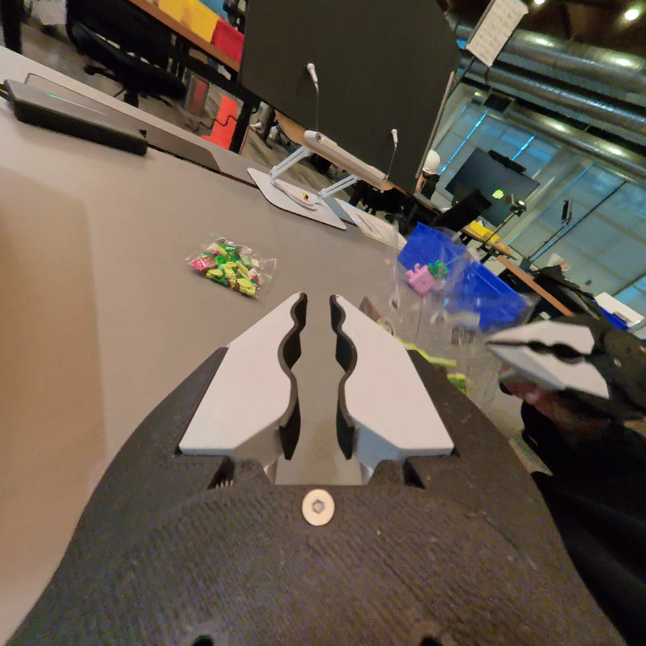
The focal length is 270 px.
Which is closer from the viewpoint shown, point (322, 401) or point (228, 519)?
point (228, 519)

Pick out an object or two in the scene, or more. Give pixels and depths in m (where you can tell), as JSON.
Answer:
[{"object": "grey bench", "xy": [105, 244], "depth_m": 0.242}, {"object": "white stand", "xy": [300, 195], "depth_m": 0.634}, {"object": "small pink lego build", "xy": [424, 278]}, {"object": "dark panel", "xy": [349, 80], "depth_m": 0.458}, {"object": "blue bin", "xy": [465, 279], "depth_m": 0.340}]

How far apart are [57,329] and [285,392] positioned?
18.6 cm

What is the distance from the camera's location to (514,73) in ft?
14.885

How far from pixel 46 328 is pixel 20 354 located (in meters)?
0.022

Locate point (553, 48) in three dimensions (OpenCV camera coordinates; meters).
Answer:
(3.110, -3.700, 3.659)

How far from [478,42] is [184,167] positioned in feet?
8.331

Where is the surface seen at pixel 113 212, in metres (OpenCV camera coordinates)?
(-0.214, -0.113, 0.277)

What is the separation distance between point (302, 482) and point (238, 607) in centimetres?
16.3

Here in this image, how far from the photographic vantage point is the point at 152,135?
1.509ft

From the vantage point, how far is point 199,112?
319.9 cm

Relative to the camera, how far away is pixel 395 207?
2.911 metres

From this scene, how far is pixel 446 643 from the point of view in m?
0.037

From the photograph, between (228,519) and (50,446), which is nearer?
(228,519)

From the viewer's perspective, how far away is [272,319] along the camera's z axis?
0.110 m

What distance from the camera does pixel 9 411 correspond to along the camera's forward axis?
0.445 ft

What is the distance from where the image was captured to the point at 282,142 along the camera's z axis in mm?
4822

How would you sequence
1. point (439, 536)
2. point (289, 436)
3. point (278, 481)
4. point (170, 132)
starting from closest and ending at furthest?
1. point (439, 536)
2. point (289, 436)
3. point (278, 481)
4. point (170, 132)
